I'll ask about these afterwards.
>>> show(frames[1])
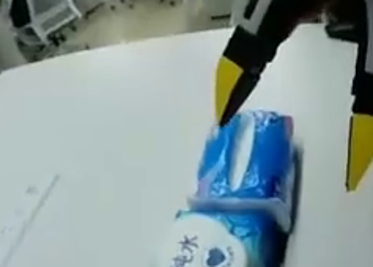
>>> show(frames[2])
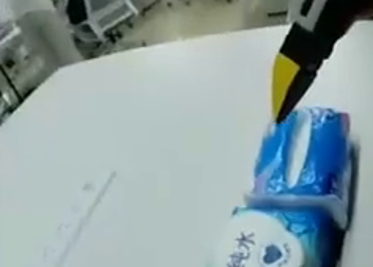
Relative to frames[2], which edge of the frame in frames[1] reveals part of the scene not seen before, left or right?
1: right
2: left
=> 1
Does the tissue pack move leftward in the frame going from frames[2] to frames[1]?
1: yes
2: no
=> 1
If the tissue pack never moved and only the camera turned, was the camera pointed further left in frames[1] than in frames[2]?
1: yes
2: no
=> 2
